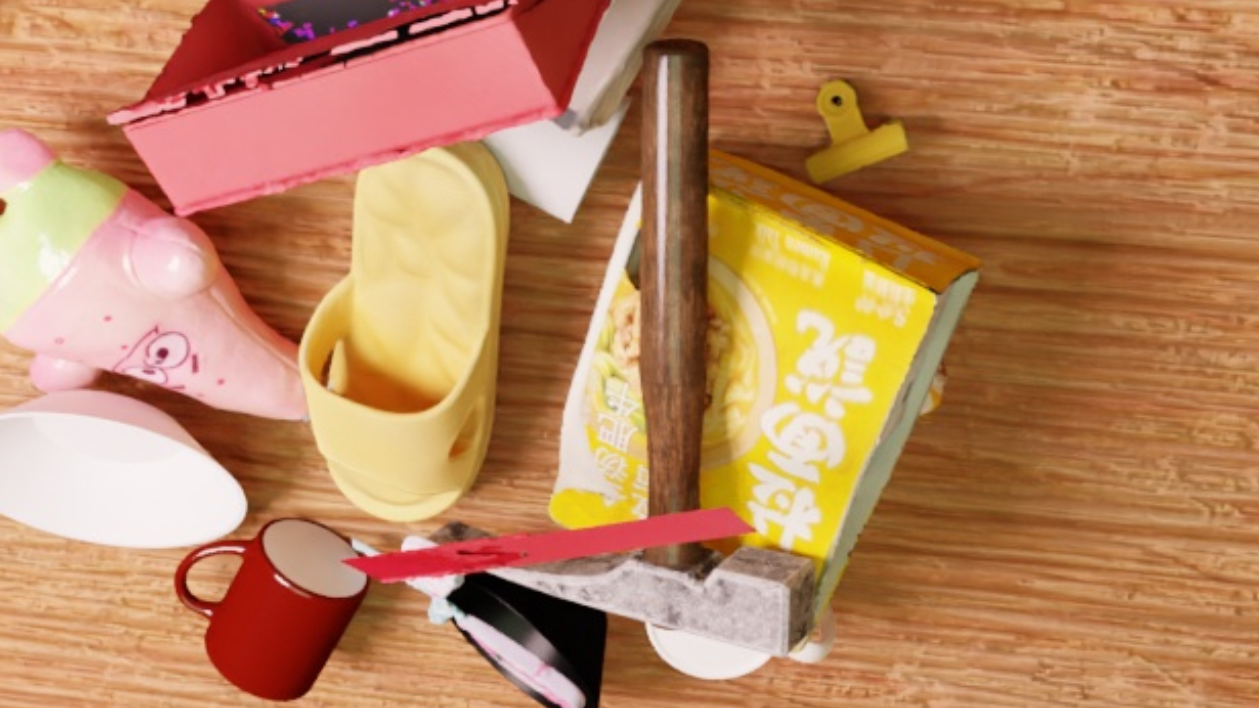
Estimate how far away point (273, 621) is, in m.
1.080
